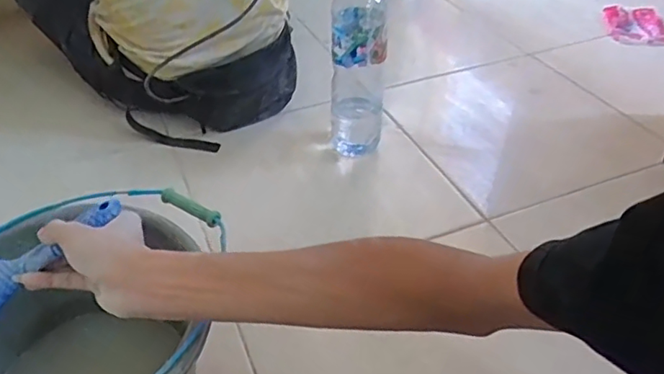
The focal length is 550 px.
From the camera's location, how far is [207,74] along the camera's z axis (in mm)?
935

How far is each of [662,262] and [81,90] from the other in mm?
1140

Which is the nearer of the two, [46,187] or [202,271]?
[202,271]

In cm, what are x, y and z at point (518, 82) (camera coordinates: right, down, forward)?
(37.4, -21.2, 113.4)

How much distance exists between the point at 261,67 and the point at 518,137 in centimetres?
47.7

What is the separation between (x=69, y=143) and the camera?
103.3cm

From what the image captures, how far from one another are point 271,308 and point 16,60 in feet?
3.859

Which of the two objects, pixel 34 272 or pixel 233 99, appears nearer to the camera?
pixel 34 272

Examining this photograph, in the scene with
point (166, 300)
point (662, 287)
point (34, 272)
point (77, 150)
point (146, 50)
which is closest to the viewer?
point (662, 287)

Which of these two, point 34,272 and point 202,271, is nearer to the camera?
point 202,271

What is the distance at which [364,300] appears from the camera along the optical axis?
15.82 inches

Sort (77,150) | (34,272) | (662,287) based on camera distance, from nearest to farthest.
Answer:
1. (662,287)
2. (34,272)
3. (77,150)

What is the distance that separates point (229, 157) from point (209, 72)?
15.0 centimetres

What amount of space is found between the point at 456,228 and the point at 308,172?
0.852 ft

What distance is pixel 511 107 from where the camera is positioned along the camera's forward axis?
1.062 metres

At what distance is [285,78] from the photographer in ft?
3.444

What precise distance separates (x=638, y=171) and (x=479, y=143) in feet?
0.823

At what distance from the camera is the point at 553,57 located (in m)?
1.226

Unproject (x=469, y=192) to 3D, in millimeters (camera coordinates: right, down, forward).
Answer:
(219, 8, 895)

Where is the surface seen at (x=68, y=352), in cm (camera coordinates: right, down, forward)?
(-29.7, 18.5, 59.9)

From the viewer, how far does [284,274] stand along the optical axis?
16.08 inches

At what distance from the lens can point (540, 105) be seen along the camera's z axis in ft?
3.517

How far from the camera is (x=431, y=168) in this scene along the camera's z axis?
941mm
